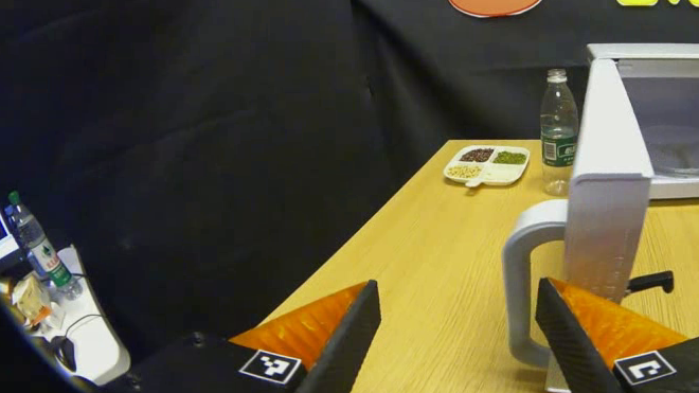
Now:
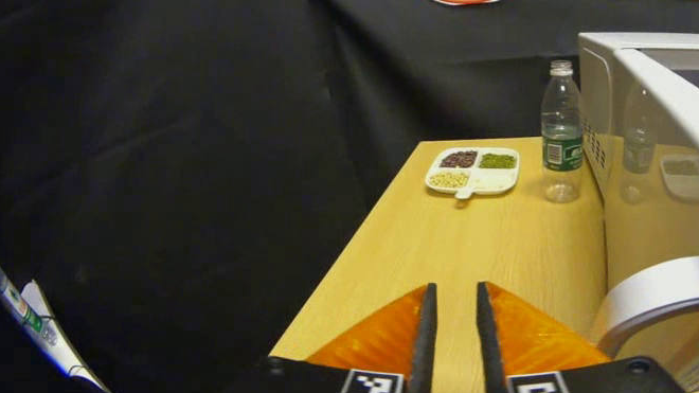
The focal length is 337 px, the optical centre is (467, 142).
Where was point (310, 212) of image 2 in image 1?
[346, 198]
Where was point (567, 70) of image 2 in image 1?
[561, 77]
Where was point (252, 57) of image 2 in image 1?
[301, 60]
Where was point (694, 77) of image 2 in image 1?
[677, 85]
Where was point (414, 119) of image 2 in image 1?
[445, 119]
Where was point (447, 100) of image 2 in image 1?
[474, 103]
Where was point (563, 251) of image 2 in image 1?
hidden
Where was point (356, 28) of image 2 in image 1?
[394, 36]
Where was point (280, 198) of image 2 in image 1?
[319, 184]
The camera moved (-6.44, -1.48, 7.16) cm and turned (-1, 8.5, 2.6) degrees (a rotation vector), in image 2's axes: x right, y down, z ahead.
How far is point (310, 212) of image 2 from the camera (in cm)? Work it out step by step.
Match in image 1: (346, 198)
Lens distortion: too large to triangulate
Estimated depth ≈ 71.1 cm
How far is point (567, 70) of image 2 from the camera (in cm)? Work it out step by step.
Match in image 1: (561, 77)
Lens distortion: too large to triangulate
Estimated depth ≈ 41.1 cm
